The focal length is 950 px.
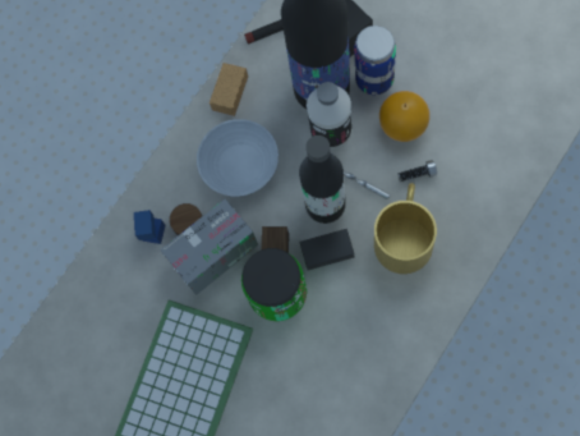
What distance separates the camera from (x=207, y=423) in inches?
51.37

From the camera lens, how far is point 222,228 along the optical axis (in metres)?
1.332

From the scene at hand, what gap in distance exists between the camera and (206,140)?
1.414 meters

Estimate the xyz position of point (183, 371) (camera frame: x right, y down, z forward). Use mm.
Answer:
(-149, 213, 1329)

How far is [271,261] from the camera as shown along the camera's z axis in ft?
4.198

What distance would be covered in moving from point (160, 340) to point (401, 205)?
0.389 metres

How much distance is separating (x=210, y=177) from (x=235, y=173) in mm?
40

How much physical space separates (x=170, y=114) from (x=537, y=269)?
3.033 feet

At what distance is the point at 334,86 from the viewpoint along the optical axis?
1.303 metres

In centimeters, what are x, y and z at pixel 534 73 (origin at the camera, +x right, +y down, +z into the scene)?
(37.2, -21.9, 144.0)

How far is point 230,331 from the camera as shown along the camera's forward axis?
134.3 cm

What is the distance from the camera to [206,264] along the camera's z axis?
4.324ft

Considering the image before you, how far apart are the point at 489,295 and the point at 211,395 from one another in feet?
3.115

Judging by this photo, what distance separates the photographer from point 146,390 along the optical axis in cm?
132.5
